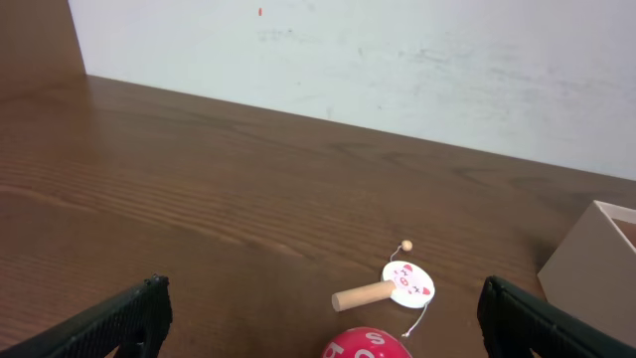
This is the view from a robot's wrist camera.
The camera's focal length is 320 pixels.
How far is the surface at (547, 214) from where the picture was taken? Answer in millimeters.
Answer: Roughly 451 mm.
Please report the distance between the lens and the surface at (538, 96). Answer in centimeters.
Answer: 52.6 cm from the camera.
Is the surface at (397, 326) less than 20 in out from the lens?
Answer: Yes
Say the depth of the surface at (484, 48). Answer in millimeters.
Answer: It's about 501 mm away.
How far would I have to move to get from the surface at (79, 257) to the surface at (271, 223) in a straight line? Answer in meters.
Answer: About 0.177 m.
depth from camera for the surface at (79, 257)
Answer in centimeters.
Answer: About 28.4 cm from the camera.
